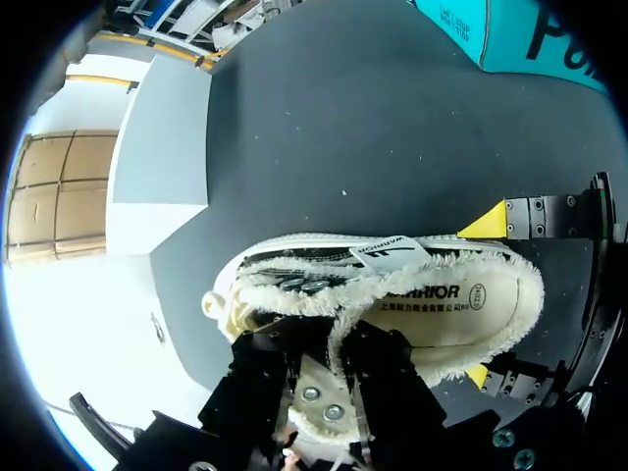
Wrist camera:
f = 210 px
What's the z-distance of the spot at x=169, y=352 from the camera? Reply in plain English.

87.3 centimeters or so.

What depth would a depth sensor at the camera report for the spot at x=429, y=126? Reply in plain English.

Approximately 12.6 centimeters.

Is the spot at x=283, y=336 more remote from the camera than the spot at x=475, y=145? Reply YES or NO.

NO

Is the spot at x=488, y=224 less than 3.9 centimeters from the camera? Reply YES or NO.

NO

